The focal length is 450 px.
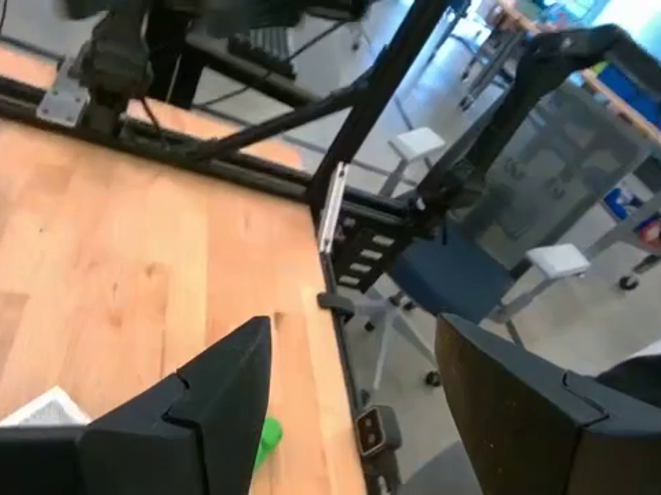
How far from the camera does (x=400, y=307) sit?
5.961 feet

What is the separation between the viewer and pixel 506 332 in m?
2.390

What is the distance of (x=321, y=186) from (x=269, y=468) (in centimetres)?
46.6

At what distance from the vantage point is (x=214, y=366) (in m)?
0.076

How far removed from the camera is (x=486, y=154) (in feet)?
2.765

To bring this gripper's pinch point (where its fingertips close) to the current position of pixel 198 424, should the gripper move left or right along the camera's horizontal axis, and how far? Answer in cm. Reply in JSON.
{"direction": "left", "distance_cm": 2.2}

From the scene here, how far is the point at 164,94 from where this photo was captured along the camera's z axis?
995mm

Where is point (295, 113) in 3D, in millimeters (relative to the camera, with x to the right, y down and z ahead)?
(-54, -205, 681)

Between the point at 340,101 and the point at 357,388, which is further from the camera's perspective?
the point at 340,101

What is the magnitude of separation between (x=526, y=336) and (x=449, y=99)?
296.5 centimetres

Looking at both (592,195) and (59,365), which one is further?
(592,195)

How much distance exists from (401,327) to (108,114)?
1.415 m

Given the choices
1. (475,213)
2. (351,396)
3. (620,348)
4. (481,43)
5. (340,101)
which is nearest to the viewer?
(351,396)

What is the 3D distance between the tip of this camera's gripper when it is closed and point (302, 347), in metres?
0.488

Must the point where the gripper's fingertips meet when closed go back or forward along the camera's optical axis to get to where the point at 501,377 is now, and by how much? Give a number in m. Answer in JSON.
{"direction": "back", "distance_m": 0.033}

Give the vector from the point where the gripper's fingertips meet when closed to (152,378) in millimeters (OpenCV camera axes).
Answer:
(-192, 118, 346)

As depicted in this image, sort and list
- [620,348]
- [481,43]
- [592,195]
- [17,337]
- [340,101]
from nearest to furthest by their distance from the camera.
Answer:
1. [17,337]
2. [340,101]
3. [592,195]
4. [620,348]
5. [481,43]

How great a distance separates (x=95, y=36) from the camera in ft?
1.883

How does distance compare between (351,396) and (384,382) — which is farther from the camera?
(384,382)

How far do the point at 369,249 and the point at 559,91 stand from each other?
97.1 centimetres

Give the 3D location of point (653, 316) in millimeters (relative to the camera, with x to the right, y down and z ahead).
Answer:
(2443, 528, 3463)

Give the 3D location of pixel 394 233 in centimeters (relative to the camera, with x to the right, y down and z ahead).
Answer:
(12.5, -2.8, 88.9)

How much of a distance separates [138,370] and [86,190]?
270 mm

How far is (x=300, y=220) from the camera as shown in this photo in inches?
30.10

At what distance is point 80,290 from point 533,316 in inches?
102.55

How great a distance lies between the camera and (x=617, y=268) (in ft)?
12.358

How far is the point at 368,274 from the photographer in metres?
0.953
